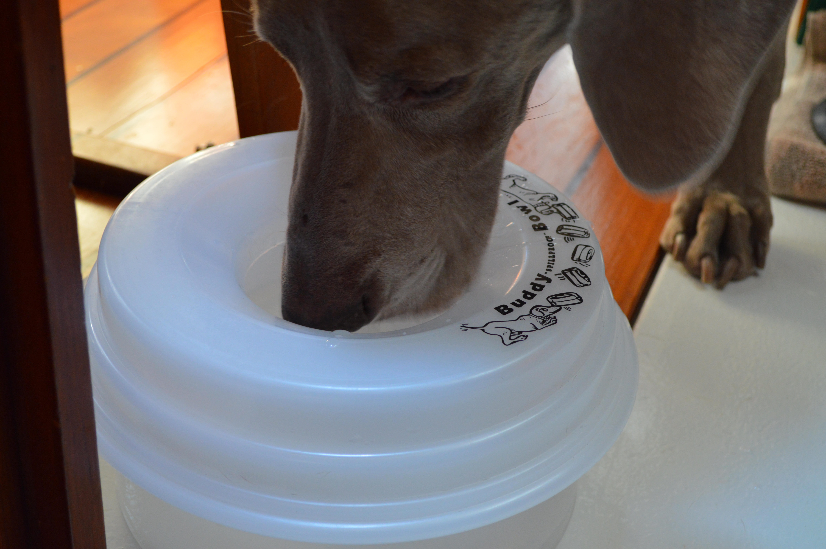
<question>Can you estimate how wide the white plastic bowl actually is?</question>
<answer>Around 285 mm, I'd say.</answer>
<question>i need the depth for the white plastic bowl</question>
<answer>Roughly 594 mm.</answer>
